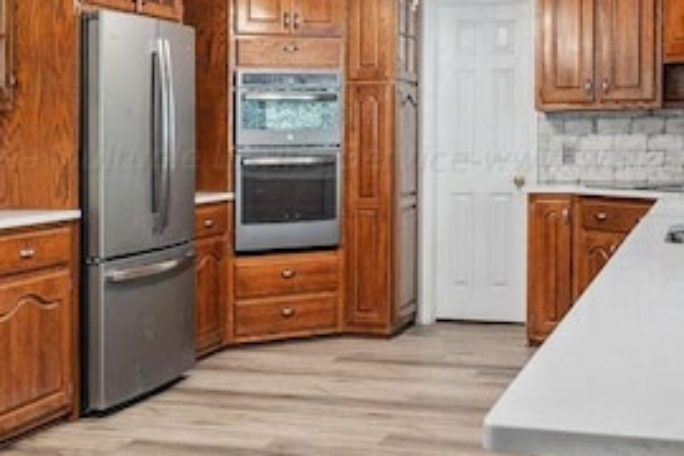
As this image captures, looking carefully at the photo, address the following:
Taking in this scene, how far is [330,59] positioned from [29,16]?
1.97 m

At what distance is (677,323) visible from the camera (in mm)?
1783

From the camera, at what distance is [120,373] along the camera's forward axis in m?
4.74

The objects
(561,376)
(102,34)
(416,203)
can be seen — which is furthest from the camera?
(416,203)

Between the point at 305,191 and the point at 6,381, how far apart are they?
233cm

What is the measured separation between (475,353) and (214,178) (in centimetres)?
167

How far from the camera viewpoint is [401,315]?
21.4ft

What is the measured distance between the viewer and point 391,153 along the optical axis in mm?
6283

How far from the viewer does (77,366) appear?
15.3ft

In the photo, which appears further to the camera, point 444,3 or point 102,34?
point 444,3

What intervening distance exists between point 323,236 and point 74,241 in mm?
1903

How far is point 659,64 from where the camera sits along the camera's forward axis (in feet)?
19.5

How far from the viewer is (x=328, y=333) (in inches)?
249

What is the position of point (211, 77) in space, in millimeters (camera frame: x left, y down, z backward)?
(701, -810, -5988)

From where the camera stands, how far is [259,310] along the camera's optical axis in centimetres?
607

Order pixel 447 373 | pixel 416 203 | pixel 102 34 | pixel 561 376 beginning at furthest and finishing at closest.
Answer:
pixel 416 203, pixel 447 373, pixel 102 34, pixel 561 376

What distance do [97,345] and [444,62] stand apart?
10.3ft

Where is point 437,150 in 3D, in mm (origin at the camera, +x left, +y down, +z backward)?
(-583, -477, -6886)

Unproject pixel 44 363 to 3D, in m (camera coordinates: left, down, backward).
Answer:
(1.16, 0.53, -4.42)

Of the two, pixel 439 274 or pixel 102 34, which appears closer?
pixel 102 34

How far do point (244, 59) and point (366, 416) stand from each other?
2.21m

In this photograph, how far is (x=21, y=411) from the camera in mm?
4274
